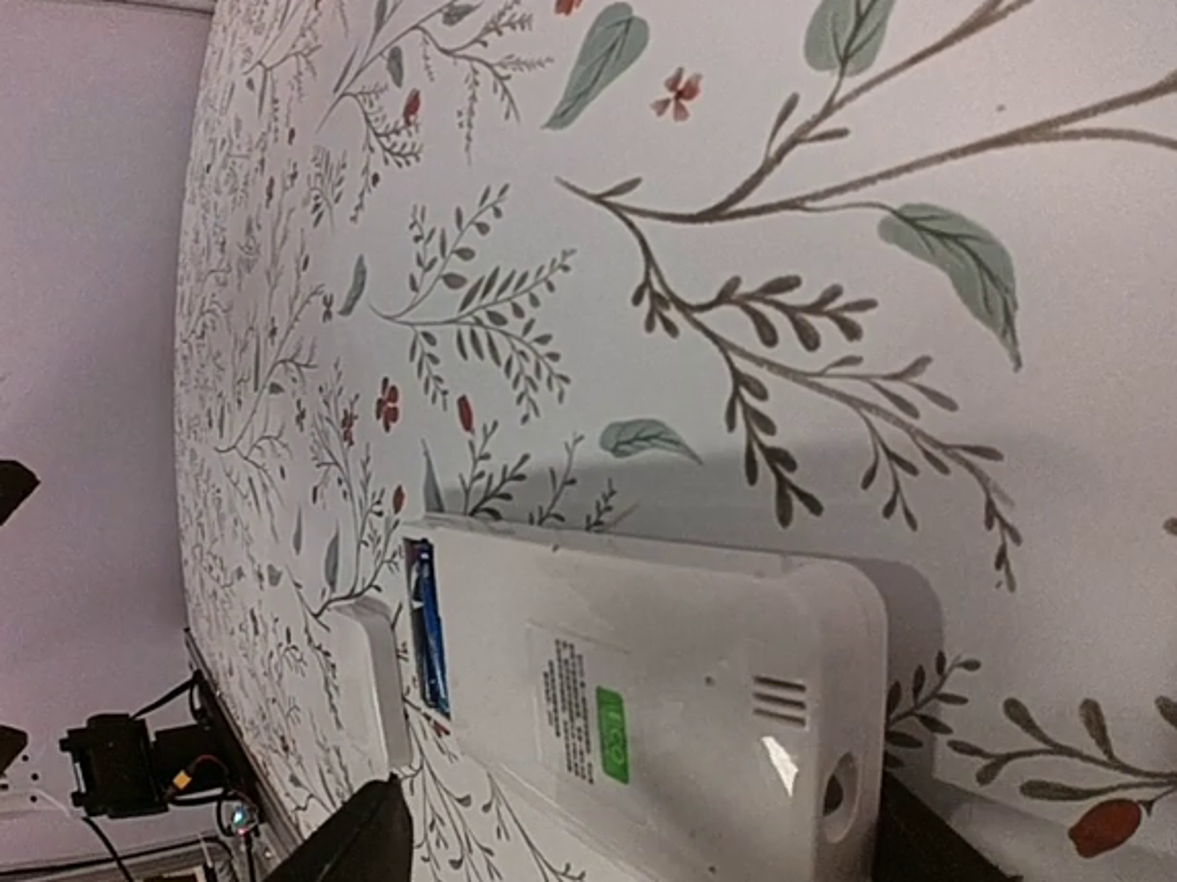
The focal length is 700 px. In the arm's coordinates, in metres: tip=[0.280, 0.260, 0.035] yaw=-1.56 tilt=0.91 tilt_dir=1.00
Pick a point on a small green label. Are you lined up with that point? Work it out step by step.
Small green label: at (606, 700)
Spot straight below the gripper: (640, 811)
Offset right in the picture ≈ -0.007 m
Offset up in the picture ≈ 0.017 m
Picture right, in the arm's axes = (cos(yaw), sin(yaw)) = (cos(-1.56), sin(-1.56)) = (0.011, -1.000)
Picture up, in the arm's axes = (-sin(yaw), cos(yaw)) = (1.000, 0.011)
Move = offset right * picture right + offset up * picture up = -0.007 * (0.011, -1.000) + 0.017 * (1.000, 0.011) = (0.017, 0.007) m
Target = tip + move = (0.280, 0.260) + (0.017, 0.007) = (0.297, 0.267) m
Length of the move = sqrt(0.017^2 + 0.007^2) = 0.018 m
Lined up (within 0.02 m)? 0.018 < 0.02, so yes
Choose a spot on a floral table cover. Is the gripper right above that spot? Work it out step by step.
Floral table cover: at (866, 267)
Spot straight below the gripper: (640, 811)
Offset right in the picture ≈ 0.026 m
Offset up in the picture ≈ 0.079 m
Picture right, in the arm's axes = (cos(yaw), sin(yaw)) = (cos(-1.56), sin(-1.56)) = (0.011, -1.000)
Picture up, in the arm's axes = (-sin(yaw), cos(yaw)) = (1.000, 0.011)
Move = offset right * picture right + offset up * picture up = 0.026 * (0.011, -1.000) + 0.079 * (1.000, 0.011) = (0.079, -0.025) m
Target = tip + move = (0.280, 0.260) + (0.079, -0.025) = (0.359, 0.235) m
Length of the move = sqrt(0.079^2 + (-0.025)^2) = 0.083 m
Lined up (within 0.02 m)? 0.083 >= 0.02, so no
